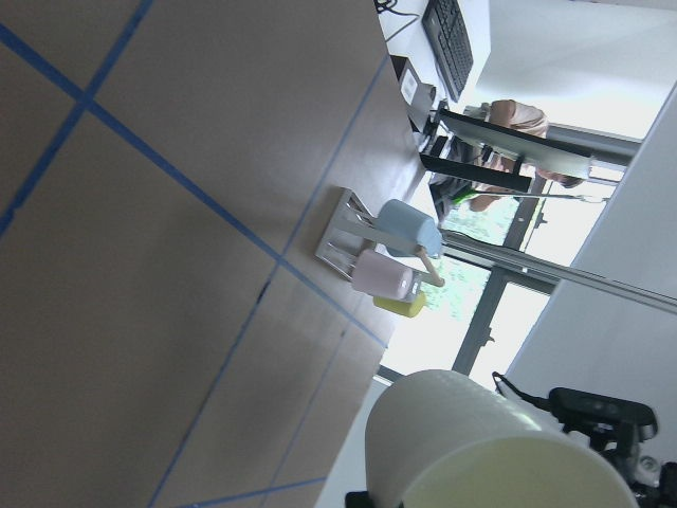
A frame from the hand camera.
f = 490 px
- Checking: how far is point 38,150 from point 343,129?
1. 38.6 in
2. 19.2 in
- 2. 19.2 in
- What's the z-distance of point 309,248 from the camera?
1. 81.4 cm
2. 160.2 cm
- 1. 81.4 cm
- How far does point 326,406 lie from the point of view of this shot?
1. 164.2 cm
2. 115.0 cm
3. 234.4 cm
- 2. 115.0 cm
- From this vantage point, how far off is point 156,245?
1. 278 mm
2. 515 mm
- 2. 515 mm
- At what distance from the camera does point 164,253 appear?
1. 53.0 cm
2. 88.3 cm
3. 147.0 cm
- 1. 53.0 cm
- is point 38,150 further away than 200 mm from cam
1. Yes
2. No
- 1. Yes
